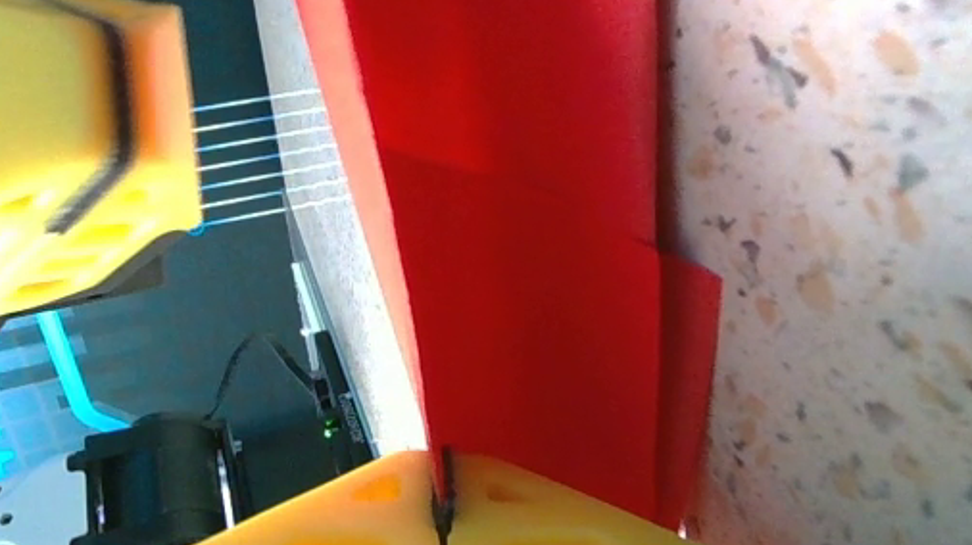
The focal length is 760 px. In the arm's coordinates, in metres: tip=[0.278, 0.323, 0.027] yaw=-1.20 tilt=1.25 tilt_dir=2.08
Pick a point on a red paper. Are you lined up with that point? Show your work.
Red paper: pixel (529, 91)
Where the gripper would land, going straight down: (621, 438)
Gap right in the picture: about -0.008 m
Gap up in the picture: about 0.048 m
Picture right, in the arm's axes = (cos(yaw), sin(yaw)) = (cos(-1.20), sin(-1.20)) = (0.362, -0.932)
Picture up, in the arm's axes = (-sin(yaw), cos(yaw)) = (0.932, 0.362)
Move = gap right * picture right + gap up * picture up = -0.008 * (0.362, -0.932) + 0.048 * (0.932, 0.362) = (0.042, 0.025) m
Goal = tip + move = (0.278, 0.323) + (0.042, 0.025) = (0.320, 0.348) m
Distance to move = sqrt(0.042^2 + 0.025^2) = 0.049 m
Lined up (within 0.02 m)? 0.049 >= 0.02, so no
